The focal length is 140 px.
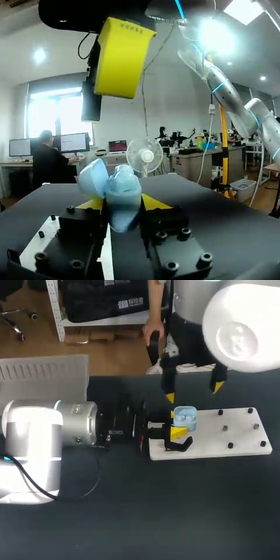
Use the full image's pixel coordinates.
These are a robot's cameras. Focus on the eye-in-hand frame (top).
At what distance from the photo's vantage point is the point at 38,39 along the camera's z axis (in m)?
1.388

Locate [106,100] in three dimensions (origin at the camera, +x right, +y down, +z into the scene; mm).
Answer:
(-662, -802, 2765)

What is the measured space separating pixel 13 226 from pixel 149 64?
3222mm

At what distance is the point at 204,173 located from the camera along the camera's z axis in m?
1.648

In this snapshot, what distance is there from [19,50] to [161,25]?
7.778 ft

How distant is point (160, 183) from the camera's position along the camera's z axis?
0.587 meters

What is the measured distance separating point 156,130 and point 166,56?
5.116 feet

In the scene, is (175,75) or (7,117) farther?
(175,75)

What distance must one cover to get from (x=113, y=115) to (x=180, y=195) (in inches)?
99.30

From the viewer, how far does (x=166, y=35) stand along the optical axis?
1938mm

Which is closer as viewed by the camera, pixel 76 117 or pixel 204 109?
pixel 76 117

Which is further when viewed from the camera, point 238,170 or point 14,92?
point 14,92

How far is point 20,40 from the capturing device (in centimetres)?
121.6

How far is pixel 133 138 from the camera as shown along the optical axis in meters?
2.820

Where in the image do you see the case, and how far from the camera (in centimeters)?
(113, 193), 8.3 centimeters

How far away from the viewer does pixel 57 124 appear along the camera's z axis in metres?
2.623

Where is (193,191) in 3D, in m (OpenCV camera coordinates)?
(0.186, 0.173, 0.449)

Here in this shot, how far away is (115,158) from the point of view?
88.96 inches
